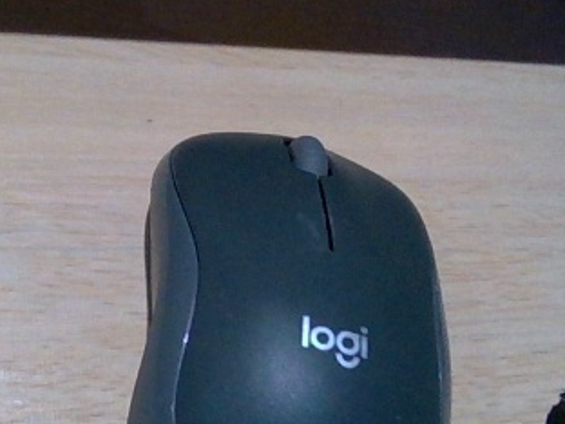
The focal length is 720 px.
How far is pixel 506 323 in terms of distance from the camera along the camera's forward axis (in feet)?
0.562

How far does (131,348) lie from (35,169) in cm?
4.7

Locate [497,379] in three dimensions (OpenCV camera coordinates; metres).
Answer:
(0.046, 0.037, 0.161)

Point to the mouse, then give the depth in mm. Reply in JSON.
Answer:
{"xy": [288, 361], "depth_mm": 109}

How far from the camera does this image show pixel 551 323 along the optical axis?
175mm

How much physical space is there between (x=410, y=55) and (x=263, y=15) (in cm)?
4.5

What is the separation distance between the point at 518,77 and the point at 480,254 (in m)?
0.075

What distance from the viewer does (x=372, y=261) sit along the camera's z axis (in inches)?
4.95

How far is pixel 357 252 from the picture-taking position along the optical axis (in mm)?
125

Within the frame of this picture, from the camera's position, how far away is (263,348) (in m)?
0.109

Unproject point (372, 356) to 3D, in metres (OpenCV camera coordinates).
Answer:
(0.014, 0.022, 0.114)

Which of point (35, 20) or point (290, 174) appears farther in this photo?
point (35, 20)

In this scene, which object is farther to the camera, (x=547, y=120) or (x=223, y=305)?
(x=547, y=120)

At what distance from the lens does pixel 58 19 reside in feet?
0.610

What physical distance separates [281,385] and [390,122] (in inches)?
4.34

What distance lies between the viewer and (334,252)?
123 mm

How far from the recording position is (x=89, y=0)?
0.635 feet

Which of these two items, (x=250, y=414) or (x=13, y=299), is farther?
(x=13, y=299)
